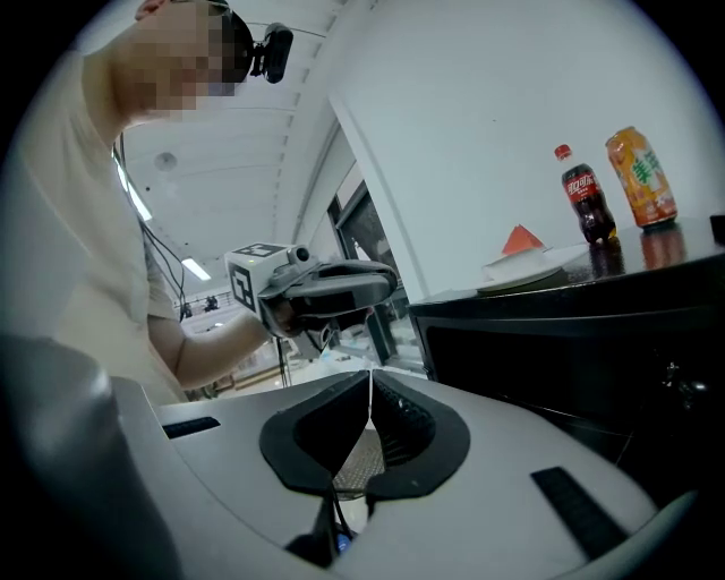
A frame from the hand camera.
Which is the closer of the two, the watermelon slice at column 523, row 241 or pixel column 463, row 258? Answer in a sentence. Depth-wise, of the watermelon slice at column 523, row 241 and pixel column 463, row 258, the nearer is the watermelon slice at column 523, row 241.
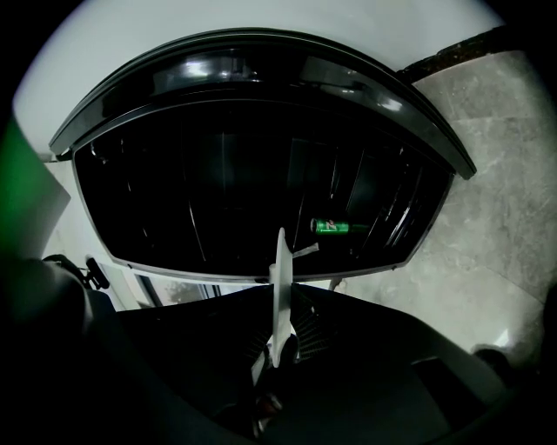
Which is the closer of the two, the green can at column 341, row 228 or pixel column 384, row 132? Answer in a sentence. Depth-wise, of the green can at column 341, row 228 and pixel column 384, row 132, the nearer is pixel column 384, row 132.
